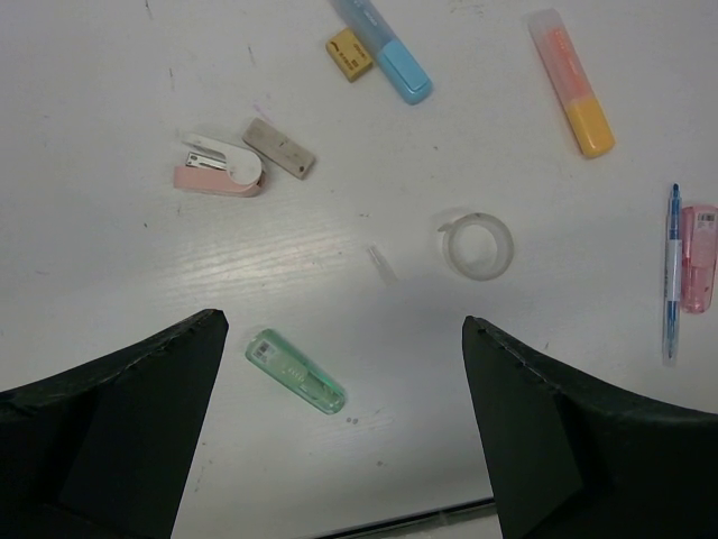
Straight-line distance, the tan eraser at (350, 54) to the blue marker at (387, 51): three centimetres.
The grey eraser at (278, 149) is roughly two centimetres across.
Measured from the camera, the green marker at (297, 374) is thirty-three centimetres away.
The blue pen at (673, 271) and the grey eraser at (278, 149) sit about thirty-two centimetres from each other.
Along the camera's viewing axis, the tan eraser at (350, 54) is thirty-three centimetres out.
